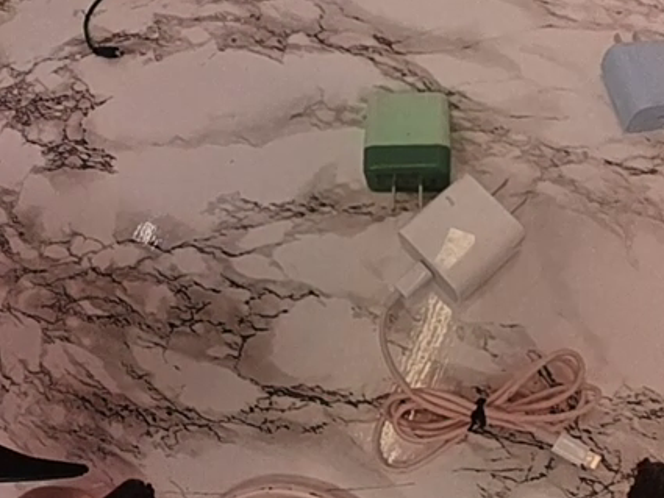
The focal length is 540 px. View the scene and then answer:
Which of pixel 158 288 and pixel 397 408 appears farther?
pixel 158 288

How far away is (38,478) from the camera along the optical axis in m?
0.195

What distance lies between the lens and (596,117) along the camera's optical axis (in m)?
0.260

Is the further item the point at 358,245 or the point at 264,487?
the point at 358,245

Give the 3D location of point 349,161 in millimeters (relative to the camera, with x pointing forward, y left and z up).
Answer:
(280, -9, 46)

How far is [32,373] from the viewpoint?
11.03 inches

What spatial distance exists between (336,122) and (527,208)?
11.1 centimetres

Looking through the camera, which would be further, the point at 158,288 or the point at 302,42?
the point at 302,42

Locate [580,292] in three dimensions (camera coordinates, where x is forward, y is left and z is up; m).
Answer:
(0.236, -0.117, -0.021)

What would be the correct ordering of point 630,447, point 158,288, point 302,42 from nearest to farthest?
1. point 630,447
2. point 158,288
3. point 302,42

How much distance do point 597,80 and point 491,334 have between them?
15.7cm

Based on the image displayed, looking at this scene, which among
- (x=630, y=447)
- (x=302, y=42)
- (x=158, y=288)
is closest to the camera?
(x=630, y=447)

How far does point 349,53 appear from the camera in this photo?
301 mm

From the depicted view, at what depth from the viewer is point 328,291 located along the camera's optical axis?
0.261m

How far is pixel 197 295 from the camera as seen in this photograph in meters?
0.274

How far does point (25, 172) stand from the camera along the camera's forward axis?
12.84 inches

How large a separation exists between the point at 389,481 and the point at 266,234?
135 millimetres

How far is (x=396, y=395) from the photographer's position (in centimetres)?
22.6

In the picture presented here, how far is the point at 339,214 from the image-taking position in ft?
0.891

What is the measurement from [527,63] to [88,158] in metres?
0.272

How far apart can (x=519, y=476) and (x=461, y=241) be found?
0.110m

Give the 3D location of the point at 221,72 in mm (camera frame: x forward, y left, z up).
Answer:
(316, 69, 108)

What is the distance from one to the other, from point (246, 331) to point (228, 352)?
13mm
